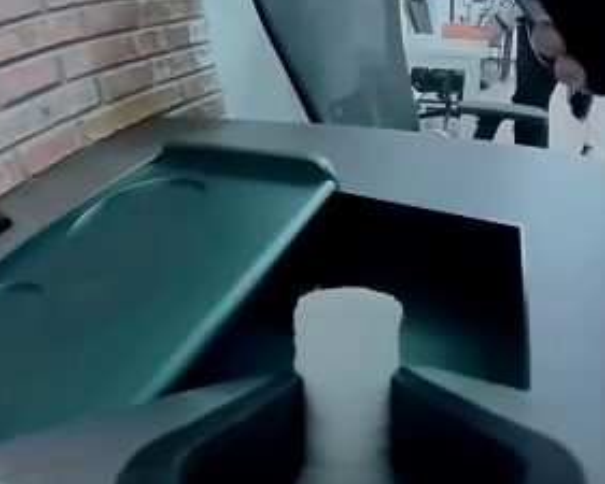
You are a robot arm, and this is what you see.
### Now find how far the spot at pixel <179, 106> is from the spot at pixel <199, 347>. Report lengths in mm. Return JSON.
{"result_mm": 672}

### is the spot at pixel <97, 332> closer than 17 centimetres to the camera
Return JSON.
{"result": true}

